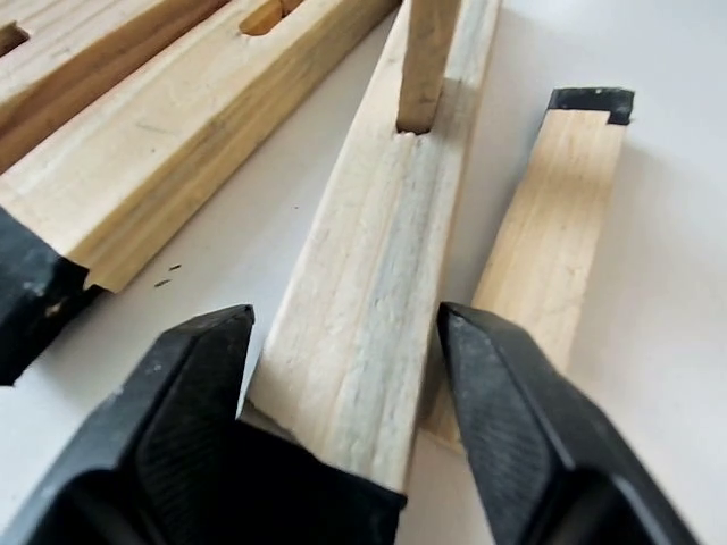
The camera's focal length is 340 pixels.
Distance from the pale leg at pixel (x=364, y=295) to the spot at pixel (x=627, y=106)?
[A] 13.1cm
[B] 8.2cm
[A]
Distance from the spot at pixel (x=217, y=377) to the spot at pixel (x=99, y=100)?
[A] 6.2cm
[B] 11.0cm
[B]
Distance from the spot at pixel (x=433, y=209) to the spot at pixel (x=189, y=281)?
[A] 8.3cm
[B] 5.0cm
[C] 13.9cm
[A]
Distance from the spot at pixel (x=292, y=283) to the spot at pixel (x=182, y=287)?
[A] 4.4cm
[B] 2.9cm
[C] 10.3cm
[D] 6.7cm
[A]
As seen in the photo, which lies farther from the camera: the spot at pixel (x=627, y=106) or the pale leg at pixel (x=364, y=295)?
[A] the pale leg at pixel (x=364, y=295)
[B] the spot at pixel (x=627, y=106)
[B]
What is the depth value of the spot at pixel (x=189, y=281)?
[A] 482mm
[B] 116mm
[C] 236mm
[B]
